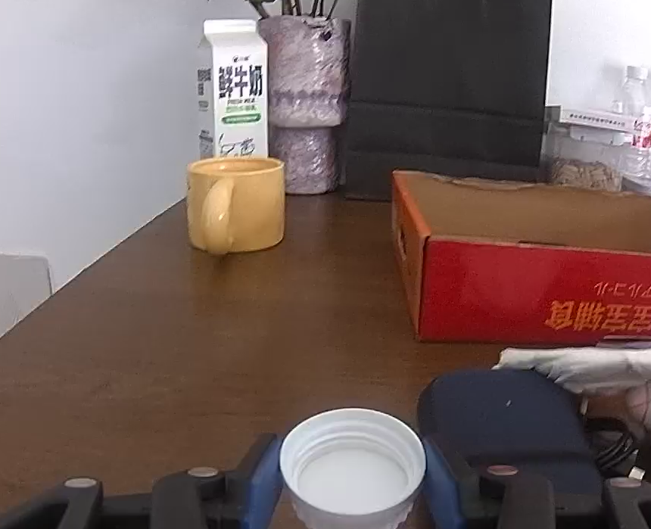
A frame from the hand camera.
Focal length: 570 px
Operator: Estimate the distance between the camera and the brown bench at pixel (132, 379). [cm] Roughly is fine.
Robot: 32
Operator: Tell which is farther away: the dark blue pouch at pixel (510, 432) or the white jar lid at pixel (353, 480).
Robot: dark blue pouch
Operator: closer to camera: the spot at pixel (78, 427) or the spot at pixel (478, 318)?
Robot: spot at pixel (78, 427)
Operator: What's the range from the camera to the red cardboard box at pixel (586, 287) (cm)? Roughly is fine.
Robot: 34
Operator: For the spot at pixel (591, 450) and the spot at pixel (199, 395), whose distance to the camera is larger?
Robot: spot at pixel (199, 395)
